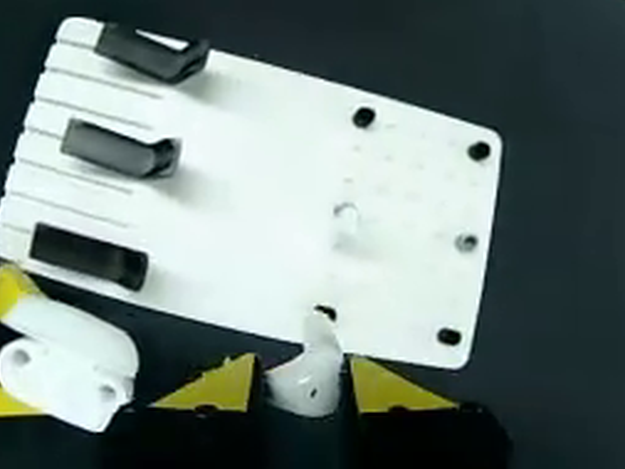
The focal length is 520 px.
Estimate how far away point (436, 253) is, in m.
0.312
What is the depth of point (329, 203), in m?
0.306
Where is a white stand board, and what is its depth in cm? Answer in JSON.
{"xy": [290, 211], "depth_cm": 30.1}
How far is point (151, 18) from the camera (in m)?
0.319
